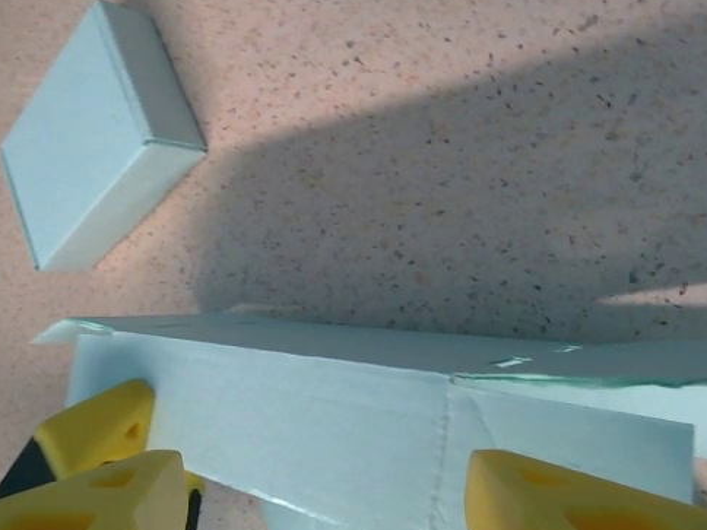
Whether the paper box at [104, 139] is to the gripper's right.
Nope.
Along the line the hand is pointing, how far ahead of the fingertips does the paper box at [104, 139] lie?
26.2 centimetres.
